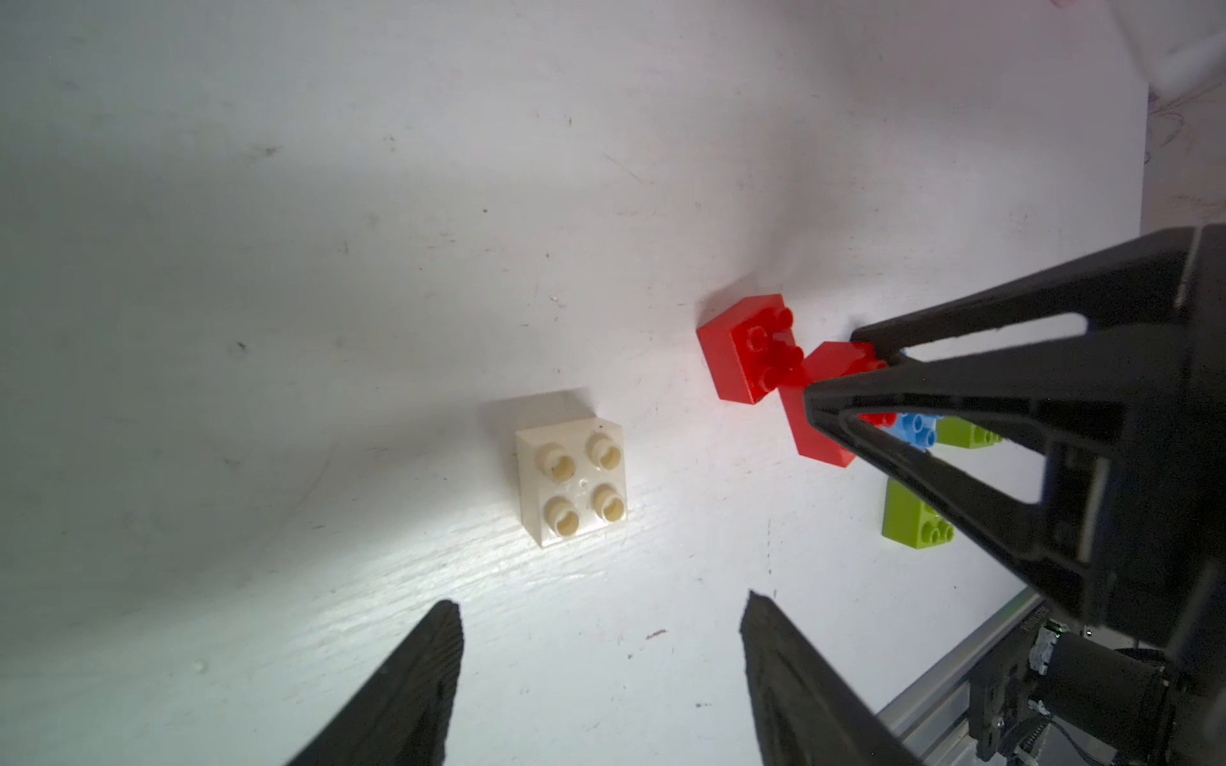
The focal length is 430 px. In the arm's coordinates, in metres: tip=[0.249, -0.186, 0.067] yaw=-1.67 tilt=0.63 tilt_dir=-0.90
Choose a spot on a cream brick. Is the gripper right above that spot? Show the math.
Cream brick: at (572, 480)
Spot straight below the gripper: (546, 548)
Error right in the image ~ 0.007 m
Error up in the image ~ 0.019 m
Image right, in the arm's axes = (cos(yaw), sin(yaw)) = (cos(-1.67), sin(-1.67)) = (-0.099, -0.995)
Image up, in the arm's axes = (-sin(yaw), cos(yaw)) = (0.995, -0.099)
Move = error right * image right + error up * image up = 0.007 * (-0.099, -0.995) + 0.019 * (0.995, -0.099) = (0.018, -0.009) m
Goal = tip + move = (0.249, -0.186) + (0.018, -0.009) = (0.267, -0.195) m
Length of the move = sqrt(0.018**2 + (-0.009)**2) = 0.02012 m
Lined up (within 0.02 m)? 0.02012 >= 0.02, so no
